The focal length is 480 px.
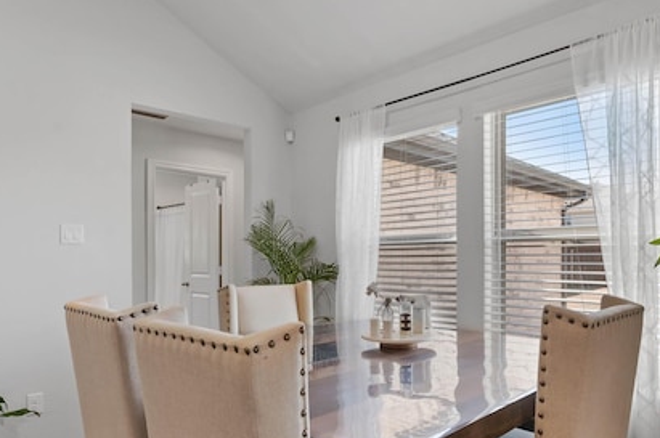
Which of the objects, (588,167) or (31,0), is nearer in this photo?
(588,167)

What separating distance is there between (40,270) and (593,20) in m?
3.31

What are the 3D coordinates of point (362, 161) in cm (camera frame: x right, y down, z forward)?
(24, -41, 352)

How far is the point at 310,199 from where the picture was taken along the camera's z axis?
409 centimetres

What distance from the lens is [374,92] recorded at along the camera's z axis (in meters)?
3.58

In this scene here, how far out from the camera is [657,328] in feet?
6.47

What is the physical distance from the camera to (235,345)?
854 millimetres

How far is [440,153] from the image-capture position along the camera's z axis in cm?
319

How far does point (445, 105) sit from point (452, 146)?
0.87 feet

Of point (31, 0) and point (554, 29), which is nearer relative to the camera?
point (554, 29)

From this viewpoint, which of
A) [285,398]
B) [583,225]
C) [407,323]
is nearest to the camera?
[285,398]

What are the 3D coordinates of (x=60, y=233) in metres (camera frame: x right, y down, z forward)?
(-1.59, 0.10, 3.05)

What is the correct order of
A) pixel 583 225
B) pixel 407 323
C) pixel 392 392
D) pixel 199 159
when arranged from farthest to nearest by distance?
pixel 199 159, pixel 583 225, pixel 407 323, pixel 392 392

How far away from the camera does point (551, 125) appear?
2633mm

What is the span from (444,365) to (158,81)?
2.83 metres

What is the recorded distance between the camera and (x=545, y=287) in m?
2.56

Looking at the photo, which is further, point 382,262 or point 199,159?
point 199,159

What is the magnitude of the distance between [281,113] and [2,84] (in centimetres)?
195

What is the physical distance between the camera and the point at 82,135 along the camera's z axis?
3.19 meters

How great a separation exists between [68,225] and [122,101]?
0.88 meters

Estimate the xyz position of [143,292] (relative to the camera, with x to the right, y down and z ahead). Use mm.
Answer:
(-1787, 733, 4841)

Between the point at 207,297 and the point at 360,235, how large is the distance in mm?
2010

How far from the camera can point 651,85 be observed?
6.80 ft
